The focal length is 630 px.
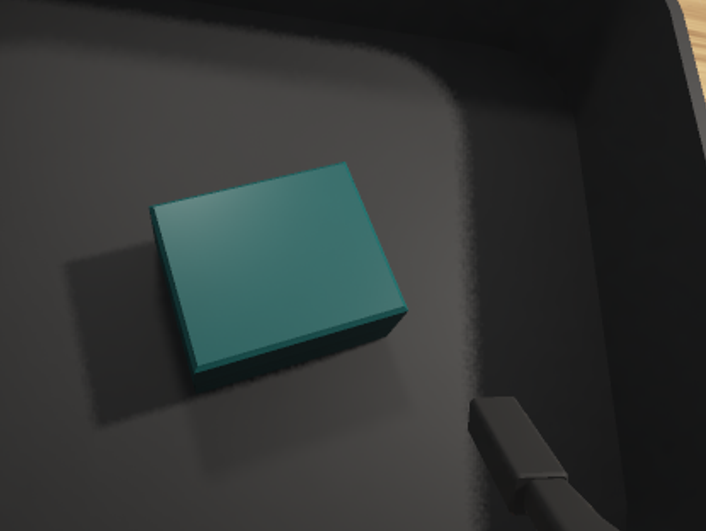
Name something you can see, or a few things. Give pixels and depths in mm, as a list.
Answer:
- bin [194,63]: 248 mm
- block [274,274]: 187 mm

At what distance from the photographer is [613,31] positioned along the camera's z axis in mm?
248

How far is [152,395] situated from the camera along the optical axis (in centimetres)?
19.4

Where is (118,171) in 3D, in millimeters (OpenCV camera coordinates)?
(-86, -35, 222)

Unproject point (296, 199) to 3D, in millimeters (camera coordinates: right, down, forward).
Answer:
(-18, -21, 199)

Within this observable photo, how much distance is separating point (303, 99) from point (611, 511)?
181mm

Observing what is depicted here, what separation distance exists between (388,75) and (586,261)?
10.8 centimetres

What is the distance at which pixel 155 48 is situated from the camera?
0.812 feet

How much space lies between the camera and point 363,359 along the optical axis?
0.213 meters

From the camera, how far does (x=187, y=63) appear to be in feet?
0.812

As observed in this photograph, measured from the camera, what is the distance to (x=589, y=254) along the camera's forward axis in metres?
0.249

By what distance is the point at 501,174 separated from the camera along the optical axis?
256 mm

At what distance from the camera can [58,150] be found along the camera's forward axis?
8.67 inches
